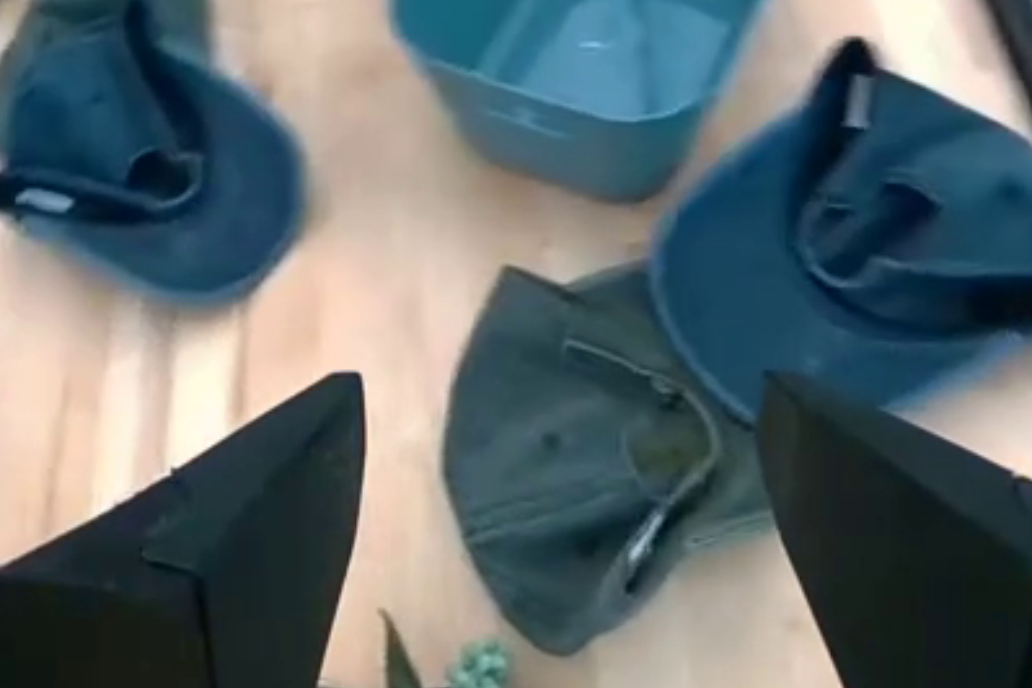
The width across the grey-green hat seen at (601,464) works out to 144 mm.
